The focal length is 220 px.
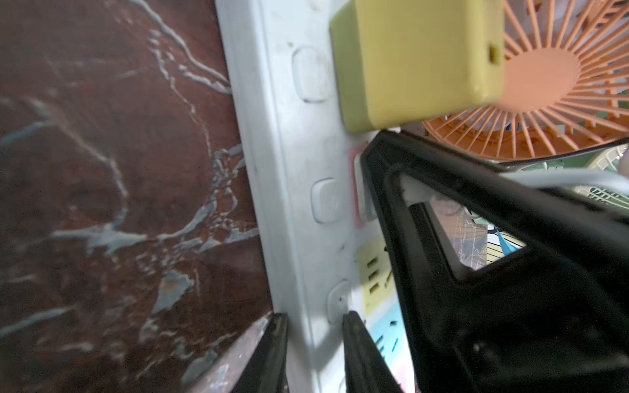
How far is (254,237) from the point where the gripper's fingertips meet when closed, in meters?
0.042

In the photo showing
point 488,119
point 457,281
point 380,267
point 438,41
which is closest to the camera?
point 438,41

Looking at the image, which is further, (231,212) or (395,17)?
(231,212)

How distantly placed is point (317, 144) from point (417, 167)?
0.117ft

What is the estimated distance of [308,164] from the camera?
0.267 feet

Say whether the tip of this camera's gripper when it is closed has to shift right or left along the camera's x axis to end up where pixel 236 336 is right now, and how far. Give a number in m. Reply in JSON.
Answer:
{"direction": "left", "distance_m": 0.033}

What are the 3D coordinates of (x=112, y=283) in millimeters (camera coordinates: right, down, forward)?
(-61, 25, 67)

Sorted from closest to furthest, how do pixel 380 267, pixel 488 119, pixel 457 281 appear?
pixel 457 281, pixel 380 267, pixel 488 119

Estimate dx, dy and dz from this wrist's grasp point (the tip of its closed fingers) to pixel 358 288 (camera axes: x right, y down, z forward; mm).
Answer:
(21, -11, 6)

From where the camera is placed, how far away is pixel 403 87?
0.072 meters

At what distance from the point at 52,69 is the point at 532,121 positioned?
236 mm

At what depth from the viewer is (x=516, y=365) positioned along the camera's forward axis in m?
0.053

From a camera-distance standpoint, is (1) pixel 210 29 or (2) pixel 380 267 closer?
(1) pixel 210 29

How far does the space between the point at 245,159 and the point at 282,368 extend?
7.5cm

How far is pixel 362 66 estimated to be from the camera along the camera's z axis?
7.7 cm

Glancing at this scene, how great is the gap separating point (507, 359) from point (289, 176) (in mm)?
76

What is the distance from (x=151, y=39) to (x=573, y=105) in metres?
0.218

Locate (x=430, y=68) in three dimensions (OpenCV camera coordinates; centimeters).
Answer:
(3.5, -3.6, 6.6)

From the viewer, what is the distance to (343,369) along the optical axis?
97 millimetres

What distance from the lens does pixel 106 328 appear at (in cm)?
6.6

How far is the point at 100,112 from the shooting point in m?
0.063

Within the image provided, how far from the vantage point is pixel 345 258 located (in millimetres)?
95

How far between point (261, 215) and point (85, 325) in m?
0.059

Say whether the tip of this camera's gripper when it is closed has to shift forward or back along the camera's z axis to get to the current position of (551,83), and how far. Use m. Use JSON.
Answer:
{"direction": "forward", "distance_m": 0.034}

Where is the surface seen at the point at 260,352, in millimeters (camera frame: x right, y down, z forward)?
(-17, 47, 70)

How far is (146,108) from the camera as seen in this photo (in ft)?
0.230

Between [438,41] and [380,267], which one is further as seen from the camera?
[380,267]
